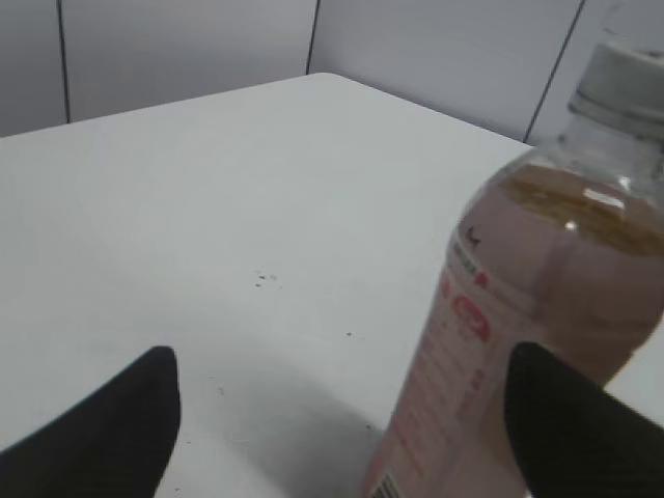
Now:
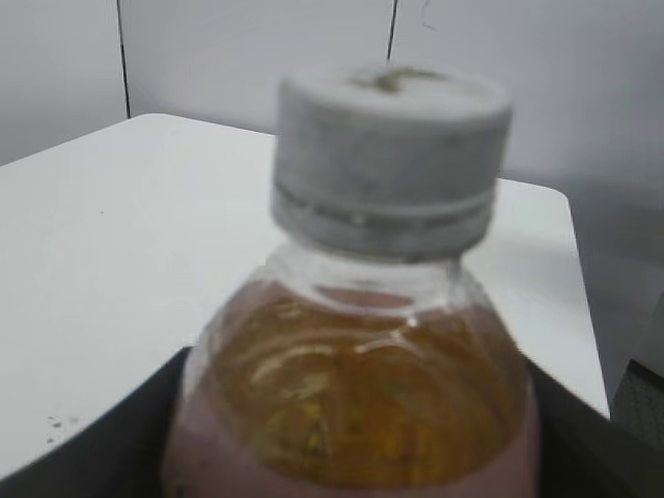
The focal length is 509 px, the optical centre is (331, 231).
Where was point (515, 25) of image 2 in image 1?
out of view
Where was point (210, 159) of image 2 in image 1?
[375, 120]
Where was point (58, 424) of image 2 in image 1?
[263, 277]
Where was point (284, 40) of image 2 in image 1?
[464, 26]
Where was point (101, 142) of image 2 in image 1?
[288, 90]
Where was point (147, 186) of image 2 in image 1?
[324, 132]
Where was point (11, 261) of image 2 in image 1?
[227, 165]
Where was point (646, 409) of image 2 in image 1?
out of view
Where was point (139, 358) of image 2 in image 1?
[317, 252]
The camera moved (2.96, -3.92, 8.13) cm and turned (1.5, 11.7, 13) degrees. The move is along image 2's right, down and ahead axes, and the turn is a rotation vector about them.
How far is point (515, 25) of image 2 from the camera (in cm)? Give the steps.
Same point in image 1: out of view, so can't triangulate
Estimated depth: about 55.0 cm
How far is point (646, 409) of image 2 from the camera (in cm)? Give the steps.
Same point in image 1: out of view, so can't triangulate
Estimated depth: about 112.3 cm
